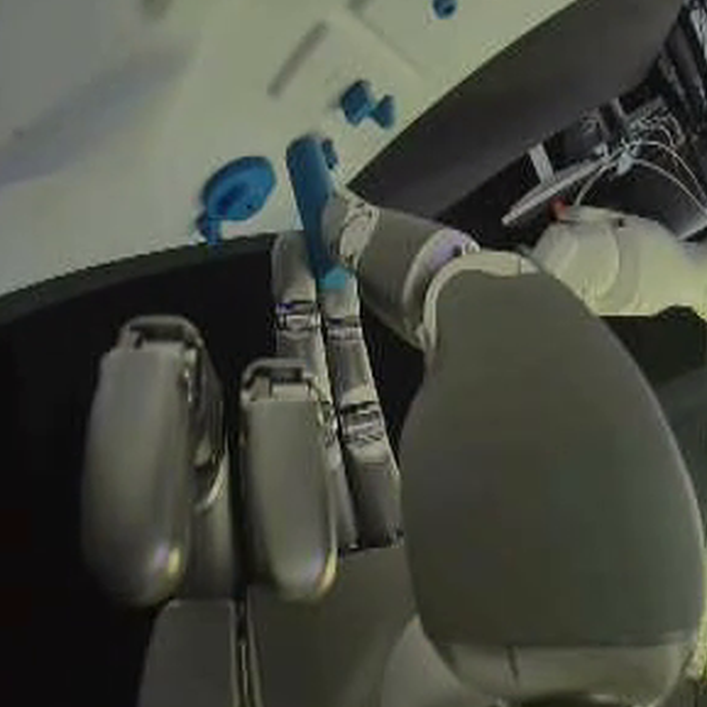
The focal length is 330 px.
Estimate the distance between the camera and the surface at [275, 30]. Give it in centimeters.
14.6 centimeters
Distance from camera to the surface at [162, 160]: does it exceed 8 centimeters? True or false?
true
What's the distance from my viewpoint to the surface at [500, 89]? Give it in centimeters.
30.6 centimeters
Any idea how far the surface at [483, 79] is from the surface at [162, 160]? Give it in centimeters.
29.6 centimeters
Determine whether the surface at [194, 69] is positioned farther from the camera than the surface at [483, 79]. True or false?
false
Tell me the distance from the camera to the surface at [238, 33]. Give it in centimeters.
13.6 centimeters
